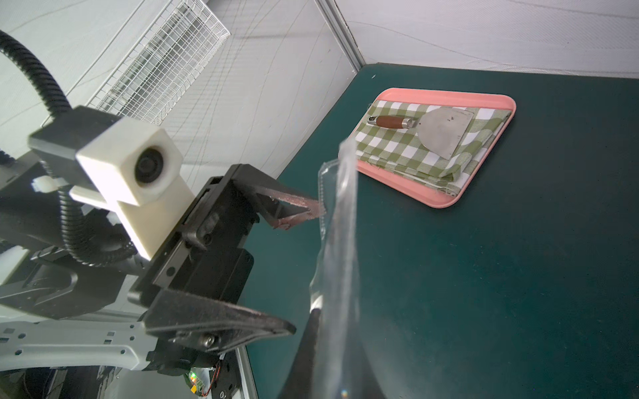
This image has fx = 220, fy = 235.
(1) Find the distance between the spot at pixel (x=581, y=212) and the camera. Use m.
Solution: 0.274 m
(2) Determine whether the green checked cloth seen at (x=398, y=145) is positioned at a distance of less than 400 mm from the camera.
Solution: no
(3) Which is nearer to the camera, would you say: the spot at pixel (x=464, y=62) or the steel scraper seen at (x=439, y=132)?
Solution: the steel scraper seen at (x=439, y=132)
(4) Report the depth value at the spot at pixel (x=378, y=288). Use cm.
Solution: 37.1 cm
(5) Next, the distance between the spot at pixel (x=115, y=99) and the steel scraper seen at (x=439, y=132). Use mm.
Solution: 634 mm
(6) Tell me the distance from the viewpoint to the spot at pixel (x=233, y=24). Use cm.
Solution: 52.0 cm
